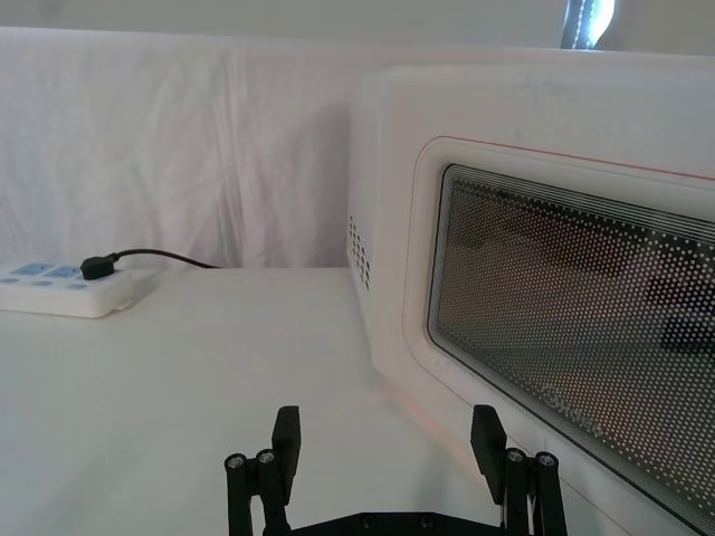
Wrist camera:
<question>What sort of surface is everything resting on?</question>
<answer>Everything is resting on a plain white tabletop.</answer>
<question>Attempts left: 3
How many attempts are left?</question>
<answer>There are 3 attempts left.</answer>
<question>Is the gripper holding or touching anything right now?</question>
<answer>Nothing, its jaws are empty.</answer>
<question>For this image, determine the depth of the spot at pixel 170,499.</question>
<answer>26.8 centimetres</answer>
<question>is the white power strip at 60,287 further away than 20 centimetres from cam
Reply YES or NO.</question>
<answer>YES</answer>
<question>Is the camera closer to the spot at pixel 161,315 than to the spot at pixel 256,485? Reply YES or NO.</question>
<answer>NO</answer>
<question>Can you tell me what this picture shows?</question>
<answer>A black two-fingered gripper reaches over a white surface beside a large white microwave, with a white power strip and a black plug off to the left.</answer>
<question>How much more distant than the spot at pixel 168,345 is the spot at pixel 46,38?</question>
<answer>12.5 centimetres</answer>
